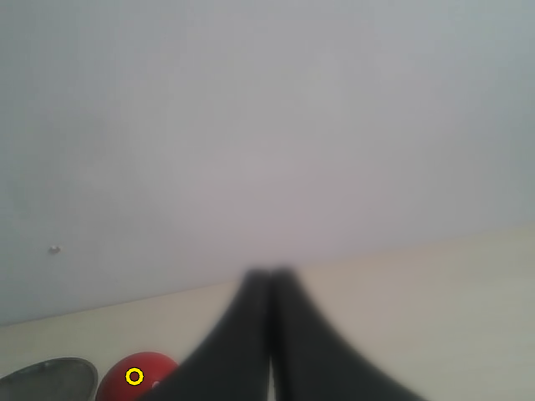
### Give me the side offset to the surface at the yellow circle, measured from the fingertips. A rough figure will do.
Left 0.13m

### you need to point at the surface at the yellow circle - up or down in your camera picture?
Down

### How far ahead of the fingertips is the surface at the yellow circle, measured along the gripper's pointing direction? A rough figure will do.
0.22m

